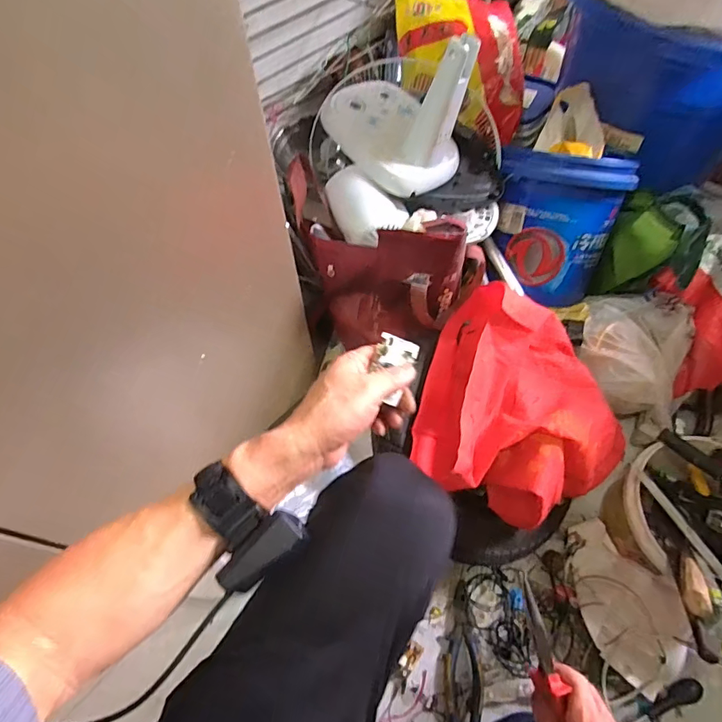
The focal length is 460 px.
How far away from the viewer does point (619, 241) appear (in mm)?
856

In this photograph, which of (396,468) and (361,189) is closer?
(396,468)

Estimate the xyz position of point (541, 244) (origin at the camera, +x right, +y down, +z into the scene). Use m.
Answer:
(0.327, -0.212, 0.829)

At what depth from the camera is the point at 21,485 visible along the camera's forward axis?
1.901 feet

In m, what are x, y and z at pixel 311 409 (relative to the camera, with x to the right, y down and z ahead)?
(-0.041, 0.039, 0.373)

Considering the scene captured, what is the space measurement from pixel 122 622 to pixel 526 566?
0.667m

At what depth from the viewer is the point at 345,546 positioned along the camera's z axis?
378 millimetres

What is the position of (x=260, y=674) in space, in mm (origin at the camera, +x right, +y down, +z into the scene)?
(-79, 247, 358)

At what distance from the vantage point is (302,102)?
1.290m

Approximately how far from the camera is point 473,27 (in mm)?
1035

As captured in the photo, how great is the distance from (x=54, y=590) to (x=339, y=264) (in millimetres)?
527

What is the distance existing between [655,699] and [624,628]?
0.106 m

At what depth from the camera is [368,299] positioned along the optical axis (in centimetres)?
75.8

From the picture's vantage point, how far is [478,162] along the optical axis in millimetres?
801

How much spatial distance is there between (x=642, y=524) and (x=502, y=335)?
358 millimetres

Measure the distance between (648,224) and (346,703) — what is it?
0.825 m

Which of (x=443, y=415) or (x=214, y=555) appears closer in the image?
(x=214, y=555)

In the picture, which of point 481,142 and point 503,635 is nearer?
point 503,635

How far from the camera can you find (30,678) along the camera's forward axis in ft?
0.925

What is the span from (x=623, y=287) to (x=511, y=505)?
510 mm

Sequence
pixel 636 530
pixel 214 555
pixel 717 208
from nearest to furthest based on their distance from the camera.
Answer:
pixel 214 555, pixel 636 530, pixel 717 208

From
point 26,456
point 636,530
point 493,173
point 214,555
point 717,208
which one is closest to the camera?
point 214,555

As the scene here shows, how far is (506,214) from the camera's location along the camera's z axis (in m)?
0.838
